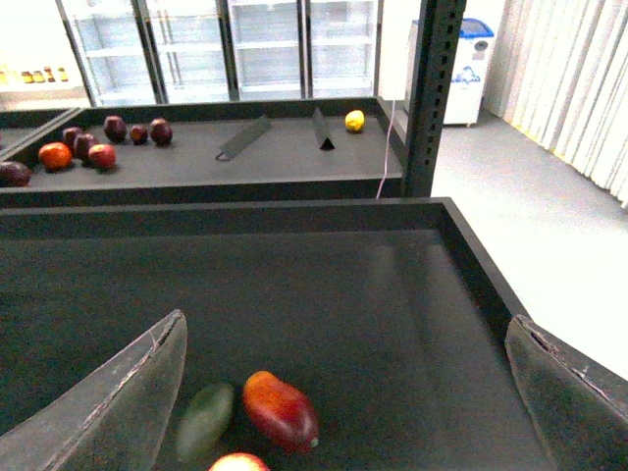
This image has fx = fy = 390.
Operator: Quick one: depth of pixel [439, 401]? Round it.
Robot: Around 52 centimetres.
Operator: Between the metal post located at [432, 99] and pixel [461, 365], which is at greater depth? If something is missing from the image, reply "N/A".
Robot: The metal post located at [432, 99].
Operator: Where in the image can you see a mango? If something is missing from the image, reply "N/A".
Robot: [281, 410]
